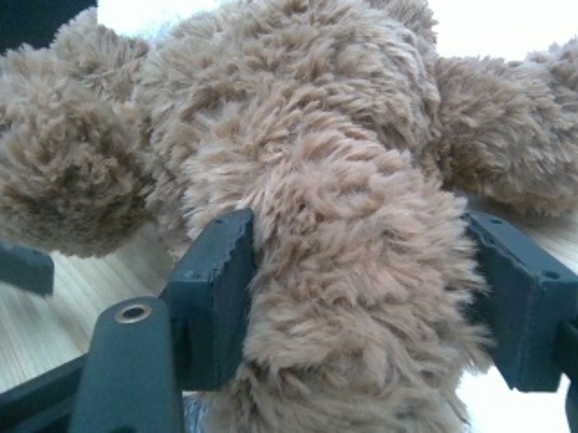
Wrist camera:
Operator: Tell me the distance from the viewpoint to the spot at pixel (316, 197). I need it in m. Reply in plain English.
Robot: From the lens, the spot at pixel (316, 197) is about 0.087 meters away.
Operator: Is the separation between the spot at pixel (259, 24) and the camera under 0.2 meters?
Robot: yes
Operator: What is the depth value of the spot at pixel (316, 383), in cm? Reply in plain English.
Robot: From where the picture was taken, the spot at pixel (316, 383) is about 7.4 centimeters away.
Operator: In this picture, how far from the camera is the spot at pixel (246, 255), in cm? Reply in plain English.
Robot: Looking through the camera, the spot at pixel (246, 255) is about 8.6 centimeters away.
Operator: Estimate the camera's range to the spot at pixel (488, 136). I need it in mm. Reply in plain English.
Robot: Measured from the camera, the spot at pixel (488, 136) is 144 millimeters away.
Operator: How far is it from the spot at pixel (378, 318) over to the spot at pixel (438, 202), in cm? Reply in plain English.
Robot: From the spot at pixel (378, 318) to the spot at pixel (438, 202) it is 3.0 centimeters.
